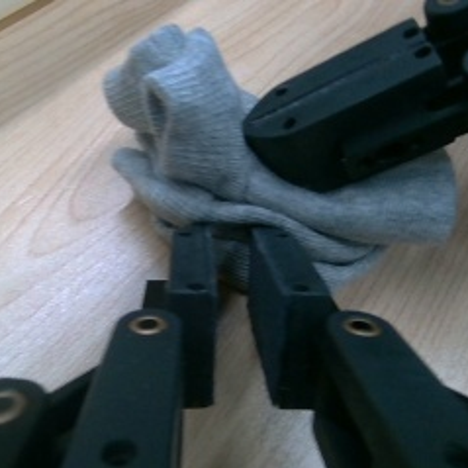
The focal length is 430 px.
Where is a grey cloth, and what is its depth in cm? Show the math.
Pixel: (194, 173)
Edges: (103, 91), (400, 242)
Apparent size = sqrt((400 - 103)^2 + (242 - 91)^2) = 333 px
Real size: about 7.4 cm
Depth = focal length * real size / apparent size = 430 * 7.4 / 333 = 9.6 cm
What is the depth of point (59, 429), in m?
0.060
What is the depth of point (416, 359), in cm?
5.8
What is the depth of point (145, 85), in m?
0.083
